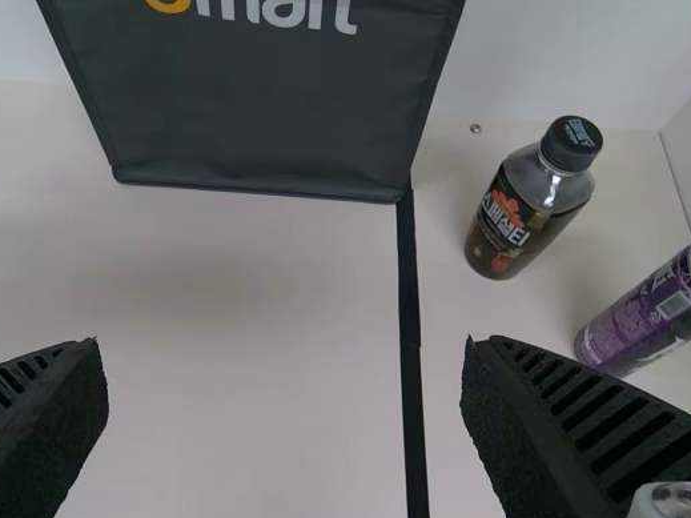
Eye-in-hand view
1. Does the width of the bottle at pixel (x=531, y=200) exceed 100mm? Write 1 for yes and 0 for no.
0
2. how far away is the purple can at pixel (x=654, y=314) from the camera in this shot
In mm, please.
roughly 384mm
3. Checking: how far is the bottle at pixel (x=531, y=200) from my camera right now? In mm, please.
roughly 409mm
